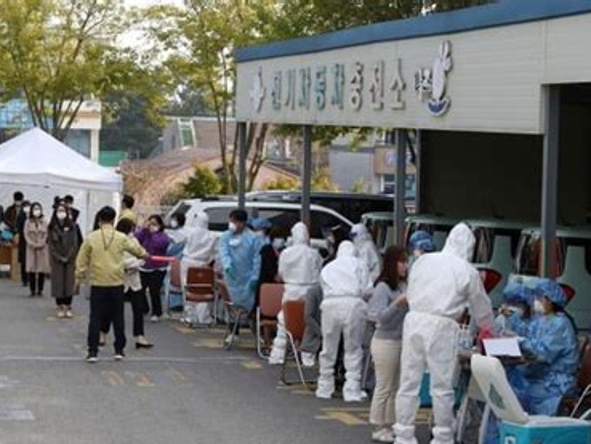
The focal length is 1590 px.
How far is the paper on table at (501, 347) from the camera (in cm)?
1183.6
